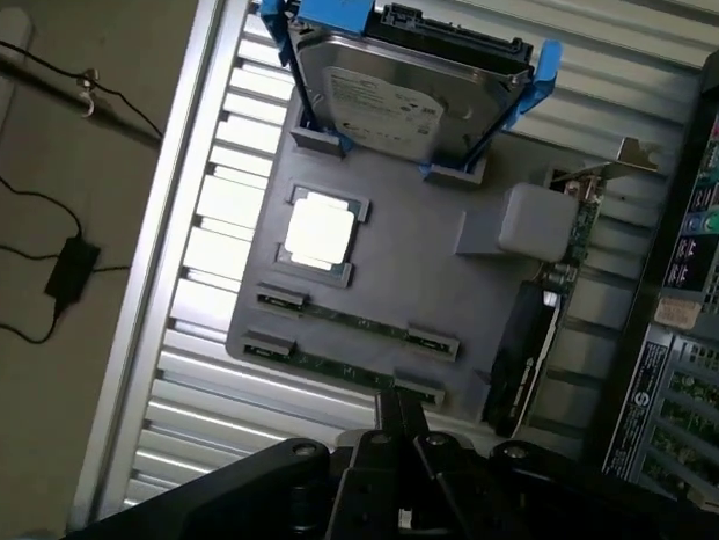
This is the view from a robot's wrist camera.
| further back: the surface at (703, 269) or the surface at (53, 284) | The surface at (53, 284) |
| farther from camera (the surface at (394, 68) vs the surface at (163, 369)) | The surface at (163, 369) |
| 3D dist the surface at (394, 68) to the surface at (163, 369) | 278 millimeters |
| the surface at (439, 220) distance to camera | 326 millimeters |
